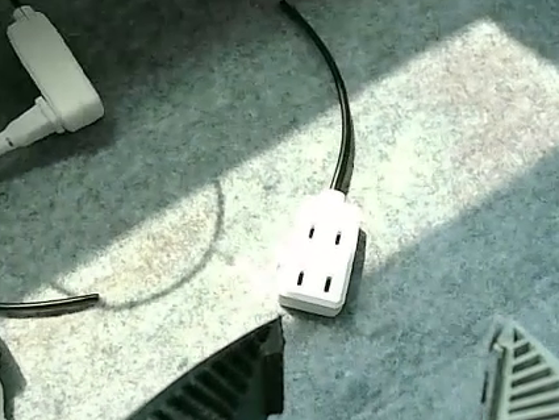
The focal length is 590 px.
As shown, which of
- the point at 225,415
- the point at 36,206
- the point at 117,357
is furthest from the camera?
the point at 36,206

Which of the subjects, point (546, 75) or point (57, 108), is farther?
point (546, 75)

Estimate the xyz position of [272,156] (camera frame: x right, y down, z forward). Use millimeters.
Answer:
(-3, -27, 298)

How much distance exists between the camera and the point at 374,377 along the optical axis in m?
0.25

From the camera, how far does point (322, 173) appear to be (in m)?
0.29

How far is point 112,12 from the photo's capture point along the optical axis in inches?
13.11

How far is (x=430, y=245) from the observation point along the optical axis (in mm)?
278

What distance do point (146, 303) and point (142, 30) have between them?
0.15 m

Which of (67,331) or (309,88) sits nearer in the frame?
(67,331)

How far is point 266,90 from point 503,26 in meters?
0.14

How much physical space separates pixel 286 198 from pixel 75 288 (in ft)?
0.34

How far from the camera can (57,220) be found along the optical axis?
28.7cm

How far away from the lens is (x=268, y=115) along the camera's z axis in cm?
30.8

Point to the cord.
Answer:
(345, 108)

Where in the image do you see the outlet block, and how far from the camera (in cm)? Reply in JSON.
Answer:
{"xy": [322, 253], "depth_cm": 25.6}

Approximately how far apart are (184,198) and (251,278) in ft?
0.17

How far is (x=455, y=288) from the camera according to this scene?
269 mm

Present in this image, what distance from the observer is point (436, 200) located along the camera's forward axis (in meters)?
0.29

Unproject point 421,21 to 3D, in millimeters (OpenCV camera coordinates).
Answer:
(78, -103, 330)
